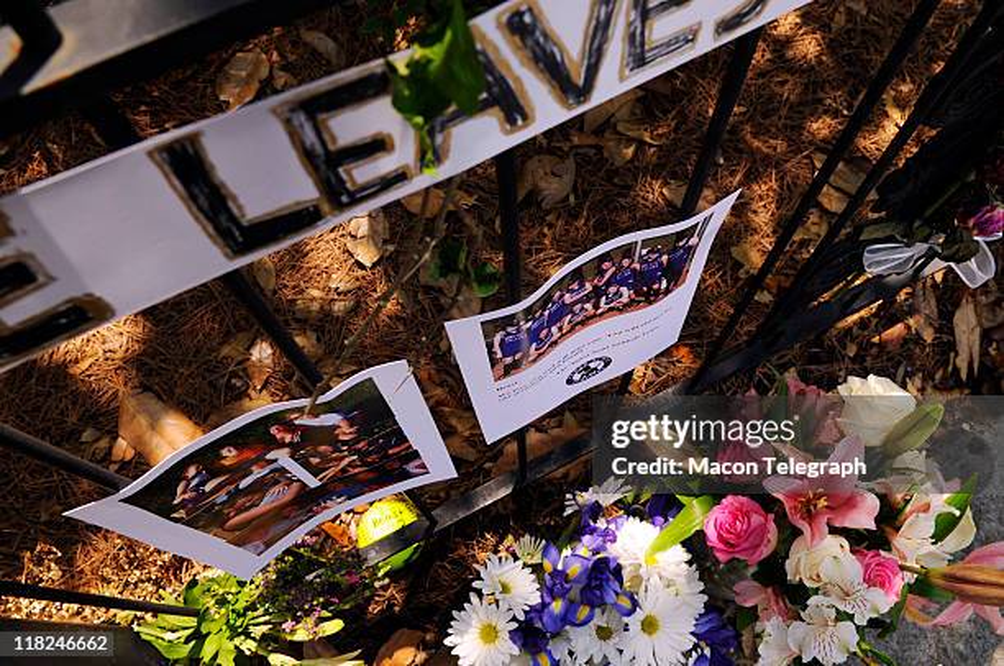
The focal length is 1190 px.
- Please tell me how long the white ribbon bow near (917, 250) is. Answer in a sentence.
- My estimate is 11.3 centimeters.
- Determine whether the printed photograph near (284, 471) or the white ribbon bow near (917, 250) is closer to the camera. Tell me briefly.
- The printed photograph, it seems.
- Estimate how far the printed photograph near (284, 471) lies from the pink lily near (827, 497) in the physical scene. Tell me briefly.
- Somewhere around 40.7 centimeters.
